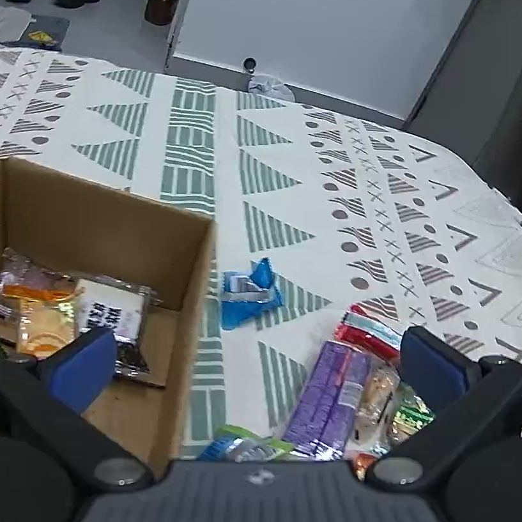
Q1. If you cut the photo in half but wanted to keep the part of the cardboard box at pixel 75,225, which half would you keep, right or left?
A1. left

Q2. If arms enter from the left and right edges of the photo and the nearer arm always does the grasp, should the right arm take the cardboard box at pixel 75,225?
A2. no

